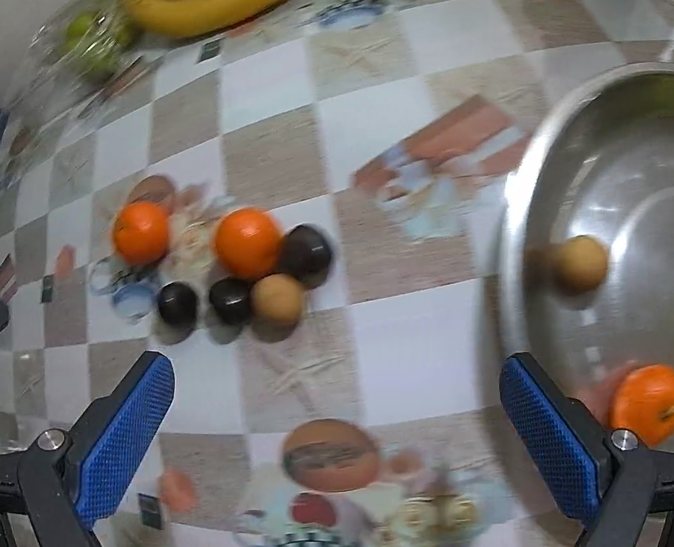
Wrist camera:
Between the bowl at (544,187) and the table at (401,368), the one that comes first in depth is the bowl.
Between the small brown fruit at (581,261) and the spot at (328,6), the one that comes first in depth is the small brown fruit at (581,261).
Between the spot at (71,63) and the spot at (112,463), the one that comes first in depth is the spot at (112,463).
